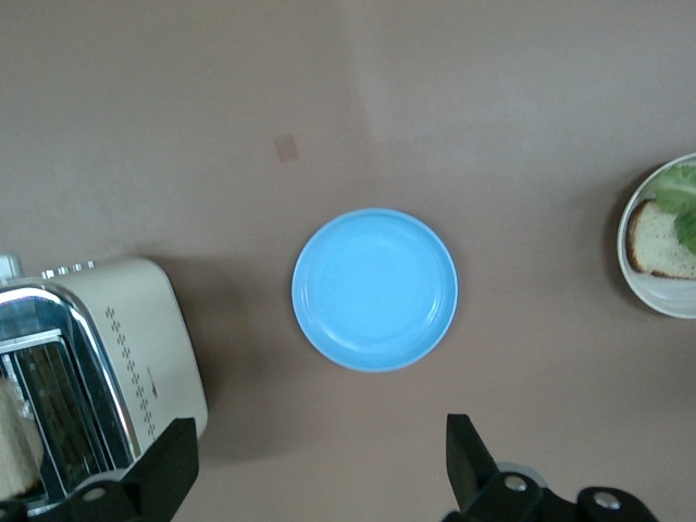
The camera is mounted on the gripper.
The plate near (375, 274) measures twenty centimetres across.
Between the toaster and the slice near (656, 252), the object deeper in the scene is the slice.
